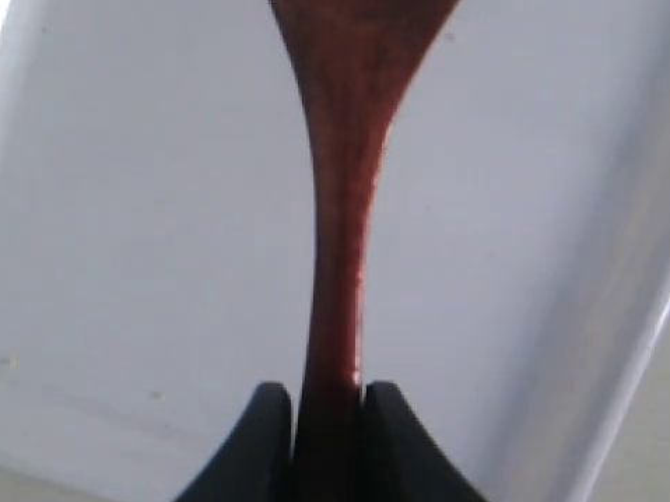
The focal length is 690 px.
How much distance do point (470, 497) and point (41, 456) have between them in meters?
0.144

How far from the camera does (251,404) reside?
0.352 feet

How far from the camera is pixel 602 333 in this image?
0.197 metres

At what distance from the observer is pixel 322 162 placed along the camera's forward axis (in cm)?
10.4

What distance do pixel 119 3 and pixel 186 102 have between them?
0.095ft

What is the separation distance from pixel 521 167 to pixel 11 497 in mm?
168

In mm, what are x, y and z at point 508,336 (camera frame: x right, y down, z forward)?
(49, 24, 197)

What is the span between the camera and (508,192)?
0.191 m

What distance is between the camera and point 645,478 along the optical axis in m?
0.207

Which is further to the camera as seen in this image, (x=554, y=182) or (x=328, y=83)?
(x=554, y=182)

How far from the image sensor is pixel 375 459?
98 mm

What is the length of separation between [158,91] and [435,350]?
10.3cm

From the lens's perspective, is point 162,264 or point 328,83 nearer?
point 328,83

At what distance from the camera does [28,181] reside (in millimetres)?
179

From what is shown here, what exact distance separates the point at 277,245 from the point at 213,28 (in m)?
0.059

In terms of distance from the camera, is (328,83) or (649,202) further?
(649,202)

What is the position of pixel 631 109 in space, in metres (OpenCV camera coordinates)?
(0.081, -0.039, 0.190)

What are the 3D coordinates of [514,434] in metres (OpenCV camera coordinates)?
(0.052, 0.053, 0.201)

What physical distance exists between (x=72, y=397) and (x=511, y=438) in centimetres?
12.4

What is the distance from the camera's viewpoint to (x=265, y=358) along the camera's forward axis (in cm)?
19.2

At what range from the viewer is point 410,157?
187 mm
